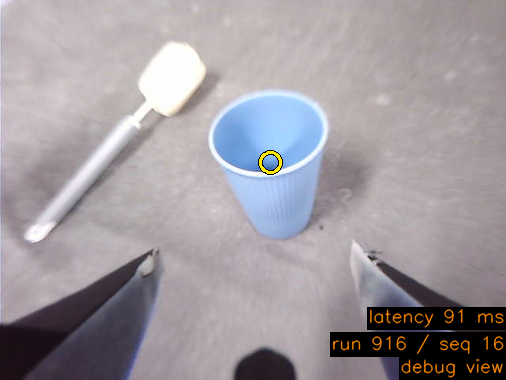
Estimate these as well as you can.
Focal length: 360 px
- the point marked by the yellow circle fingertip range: 18.1 centimeters.
